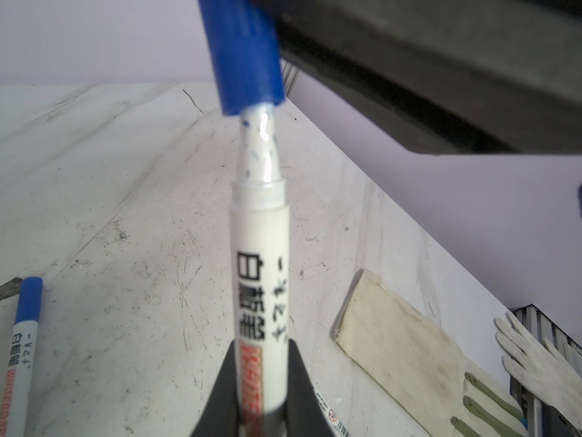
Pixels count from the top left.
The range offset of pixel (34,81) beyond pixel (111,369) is 111 mm.
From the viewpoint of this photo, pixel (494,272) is 560 mm away.
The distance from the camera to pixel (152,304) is 224 mm.
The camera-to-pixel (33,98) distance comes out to 285 mm.
